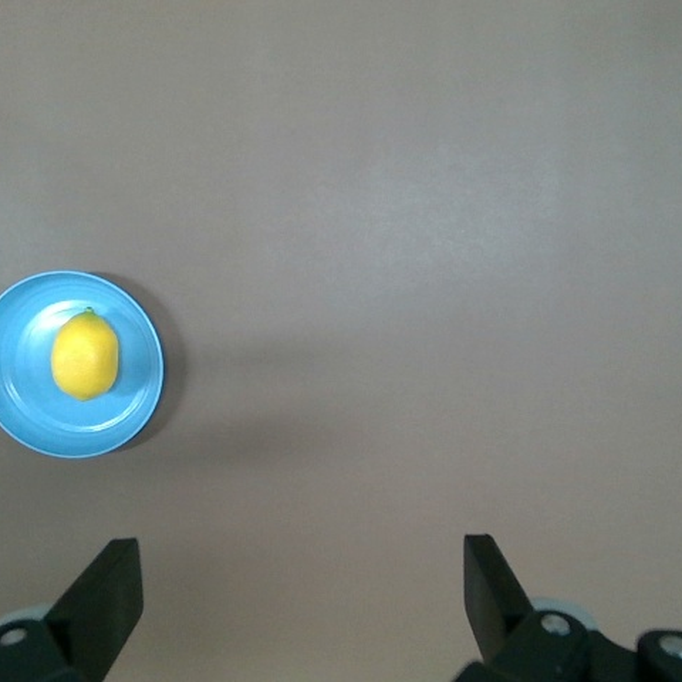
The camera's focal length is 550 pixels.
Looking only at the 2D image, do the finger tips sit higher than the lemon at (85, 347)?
no
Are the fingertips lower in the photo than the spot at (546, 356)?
yes
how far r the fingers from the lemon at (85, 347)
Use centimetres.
43.8
